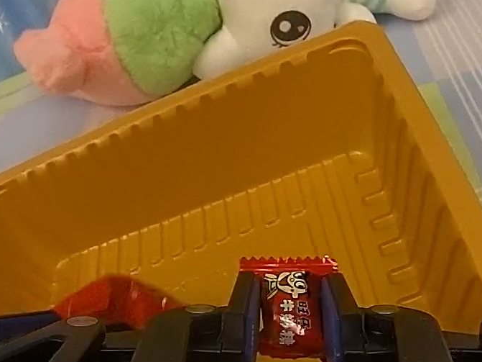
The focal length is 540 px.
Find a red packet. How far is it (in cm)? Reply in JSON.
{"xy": [289, 283], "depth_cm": 13.7}
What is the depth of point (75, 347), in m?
0.080
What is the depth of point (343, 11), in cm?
39.1
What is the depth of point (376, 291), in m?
0.248
